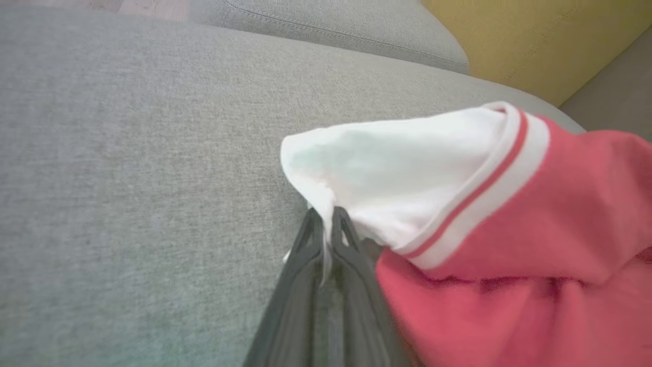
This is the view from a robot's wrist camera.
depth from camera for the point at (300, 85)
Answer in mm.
Somewhere near 174 mm.
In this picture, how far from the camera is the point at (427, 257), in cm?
Estimated at 9.1 cm.
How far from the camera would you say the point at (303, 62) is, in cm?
Roughly 19.7 cm.
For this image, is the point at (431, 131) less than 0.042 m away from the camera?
no
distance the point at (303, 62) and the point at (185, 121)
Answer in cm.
I get 11.6 cm.
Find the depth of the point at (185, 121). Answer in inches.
4.7 in, roughly.
